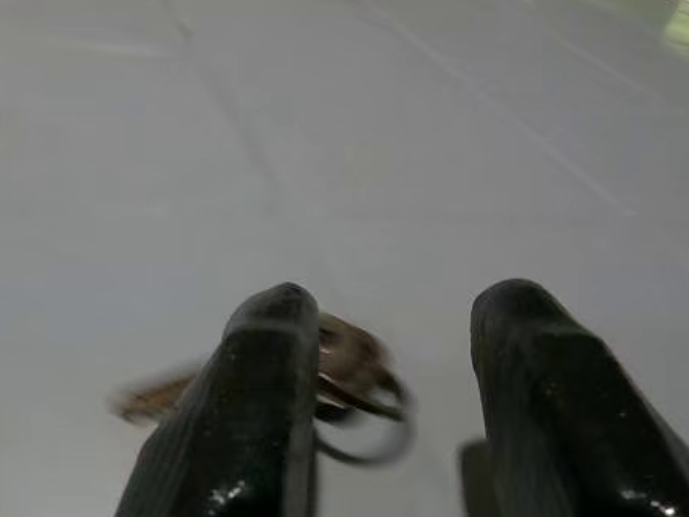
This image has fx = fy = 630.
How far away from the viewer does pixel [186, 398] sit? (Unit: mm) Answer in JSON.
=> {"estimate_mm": 75}
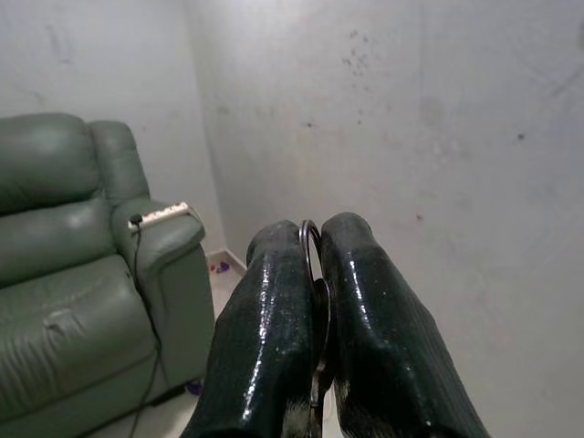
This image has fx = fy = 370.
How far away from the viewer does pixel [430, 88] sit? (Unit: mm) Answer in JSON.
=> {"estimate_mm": 631}
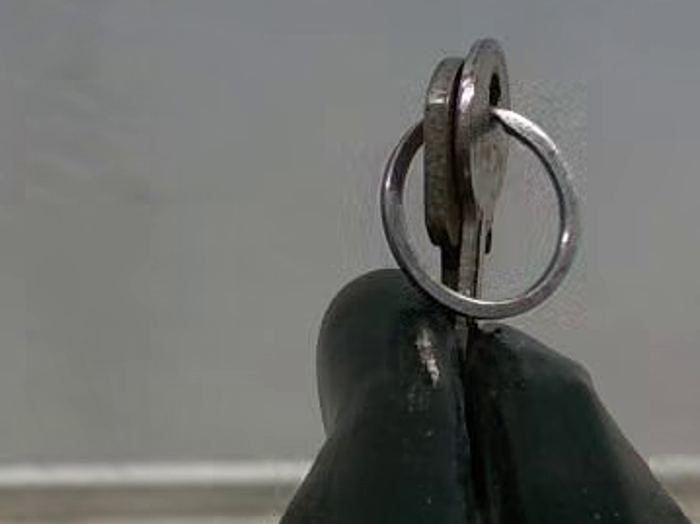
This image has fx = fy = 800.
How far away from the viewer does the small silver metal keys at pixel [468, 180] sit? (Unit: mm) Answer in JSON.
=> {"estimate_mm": 85}
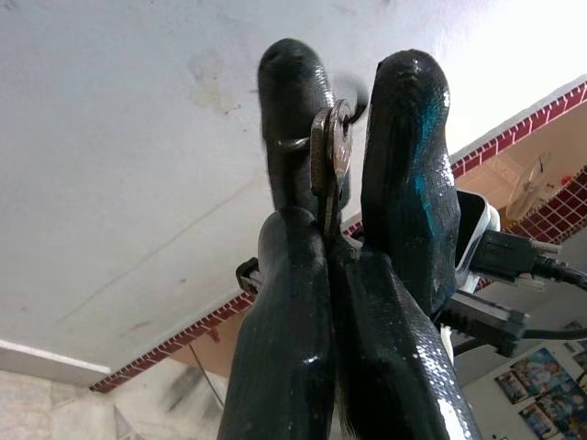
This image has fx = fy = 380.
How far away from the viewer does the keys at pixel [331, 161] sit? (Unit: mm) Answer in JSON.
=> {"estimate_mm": 93}
